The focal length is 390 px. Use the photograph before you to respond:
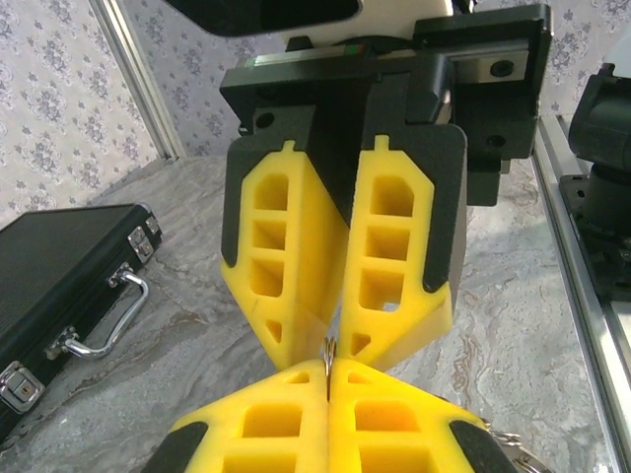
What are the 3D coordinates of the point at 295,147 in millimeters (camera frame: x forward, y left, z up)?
(109, 7, 25)

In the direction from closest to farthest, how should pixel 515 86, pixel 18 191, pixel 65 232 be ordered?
pixel 515 86, pixel 65 232, pixel 18 191

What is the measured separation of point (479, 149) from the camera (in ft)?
0.41

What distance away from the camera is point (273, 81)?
0.12m

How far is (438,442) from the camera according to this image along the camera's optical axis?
0.190 ft

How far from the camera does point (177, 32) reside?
0.71 metres

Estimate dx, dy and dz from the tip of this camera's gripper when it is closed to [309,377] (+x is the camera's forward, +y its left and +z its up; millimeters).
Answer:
(-12, 4, 5)

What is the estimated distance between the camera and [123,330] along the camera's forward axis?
1.289 ft

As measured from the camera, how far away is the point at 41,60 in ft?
2.04

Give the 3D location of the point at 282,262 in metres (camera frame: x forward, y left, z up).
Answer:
(0.107, 0.010, -0.007)

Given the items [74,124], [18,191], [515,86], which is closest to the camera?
[515,86]

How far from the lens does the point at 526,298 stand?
335mm

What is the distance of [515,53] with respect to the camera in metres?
0.10

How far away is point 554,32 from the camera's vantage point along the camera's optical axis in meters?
0.55

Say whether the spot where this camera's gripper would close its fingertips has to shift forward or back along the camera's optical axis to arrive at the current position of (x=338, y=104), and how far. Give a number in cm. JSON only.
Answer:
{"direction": "forward", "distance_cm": 2.3}

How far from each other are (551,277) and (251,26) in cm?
35.1

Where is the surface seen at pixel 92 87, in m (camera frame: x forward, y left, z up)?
(0.709, 0.423, 0.278)

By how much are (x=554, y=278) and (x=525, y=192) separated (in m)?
0.15

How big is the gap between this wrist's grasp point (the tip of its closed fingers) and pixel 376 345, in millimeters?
15

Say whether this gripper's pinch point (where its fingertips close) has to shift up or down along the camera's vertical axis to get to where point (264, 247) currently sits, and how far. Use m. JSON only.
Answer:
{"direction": "up", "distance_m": 0.032}

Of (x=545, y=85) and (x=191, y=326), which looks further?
(x=545, y=85)

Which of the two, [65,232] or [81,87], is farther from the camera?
[81,87]

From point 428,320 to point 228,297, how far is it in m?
0.34

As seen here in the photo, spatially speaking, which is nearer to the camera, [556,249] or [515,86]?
[515,86]

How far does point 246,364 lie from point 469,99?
0.29 metres

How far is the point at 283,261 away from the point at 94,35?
32.44 inches

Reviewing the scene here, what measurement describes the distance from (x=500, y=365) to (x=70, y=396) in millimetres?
366
